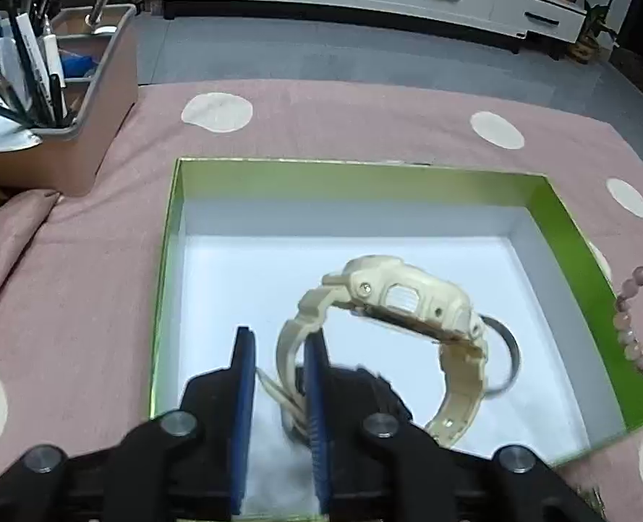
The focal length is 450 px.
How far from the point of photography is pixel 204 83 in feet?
1.469

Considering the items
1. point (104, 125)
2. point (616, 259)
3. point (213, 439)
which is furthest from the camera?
point (616, 259)

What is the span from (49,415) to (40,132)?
0.648 feet

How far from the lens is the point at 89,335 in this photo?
0.826 feet

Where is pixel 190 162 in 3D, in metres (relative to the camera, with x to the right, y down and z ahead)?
(-0.080, -0.060, 0.260)

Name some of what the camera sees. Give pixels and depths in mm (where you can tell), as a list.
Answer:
- cream watch (392,302): 116 mm
- silver bangle (505,359)
- open green box (349,169): 285 mm

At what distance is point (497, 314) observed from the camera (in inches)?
12.54

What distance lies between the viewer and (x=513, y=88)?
5.397 feet

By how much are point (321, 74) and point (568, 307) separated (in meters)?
1.303

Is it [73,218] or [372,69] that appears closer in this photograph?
[73,218]

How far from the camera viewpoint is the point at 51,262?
0.277m

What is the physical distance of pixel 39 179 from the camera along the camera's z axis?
0.986ft

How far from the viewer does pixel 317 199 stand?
30.1 cm

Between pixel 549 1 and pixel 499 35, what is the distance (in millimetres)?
336

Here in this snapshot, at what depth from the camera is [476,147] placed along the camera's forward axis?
460mm

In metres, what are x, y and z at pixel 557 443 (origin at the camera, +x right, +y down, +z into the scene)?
(0.163, 0.126, 0.256)

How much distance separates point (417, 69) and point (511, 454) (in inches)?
67.28

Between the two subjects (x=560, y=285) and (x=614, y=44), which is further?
(x=614, y=44)
